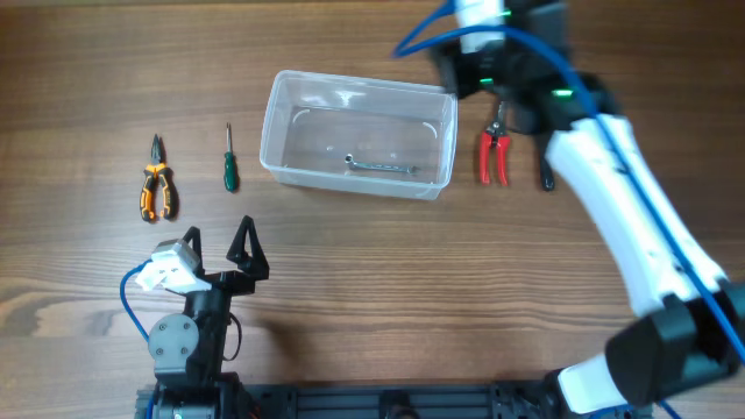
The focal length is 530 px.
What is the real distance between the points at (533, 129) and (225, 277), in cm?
40.7
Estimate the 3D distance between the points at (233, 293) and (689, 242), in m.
0.538
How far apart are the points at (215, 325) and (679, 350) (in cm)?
50.8
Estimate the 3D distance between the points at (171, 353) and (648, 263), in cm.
48.1
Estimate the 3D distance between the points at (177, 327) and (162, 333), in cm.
1.7
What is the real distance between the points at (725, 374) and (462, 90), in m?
0.407
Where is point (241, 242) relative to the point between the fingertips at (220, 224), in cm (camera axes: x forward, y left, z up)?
-6.4, -4.5, -2.2
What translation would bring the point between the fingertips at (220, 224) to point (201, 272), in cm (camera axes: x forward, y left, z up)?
-5.1, 1.0, -6.3
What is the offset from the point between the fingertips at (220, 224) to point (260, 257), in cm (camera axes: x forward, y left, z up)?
-3.3, -6.3, -4.5
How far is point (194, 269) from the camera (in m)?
0.693
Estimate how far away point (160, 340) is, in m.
0.586
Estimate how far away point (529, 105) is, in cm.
52.6
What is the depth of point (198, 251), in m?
0.770
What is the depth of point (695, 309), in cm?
48.0
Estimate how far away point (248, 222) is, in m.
0.725
